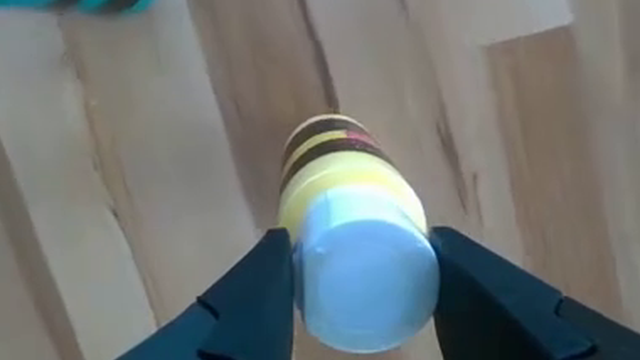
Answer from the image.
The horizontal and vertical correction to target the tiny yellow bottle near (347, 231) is 5 mm left and 10 mm up.
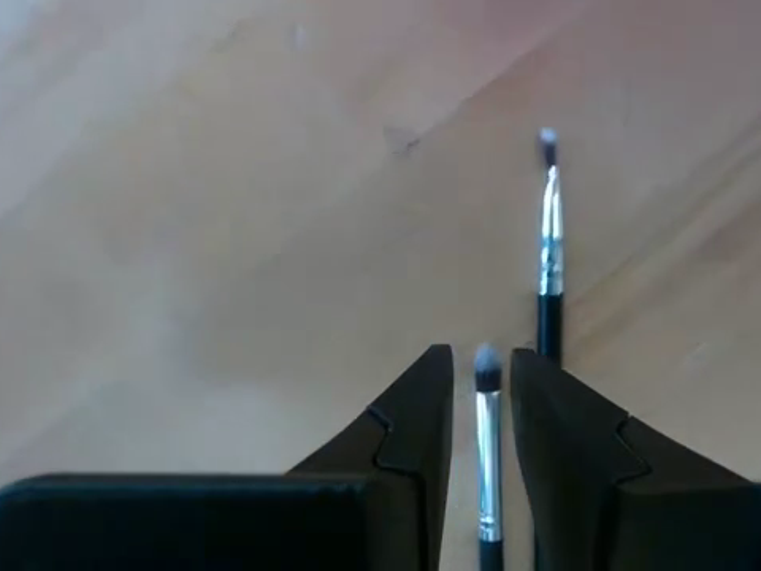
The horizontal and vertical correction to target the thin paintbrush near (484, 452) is 3 mm right and 31 mm down.
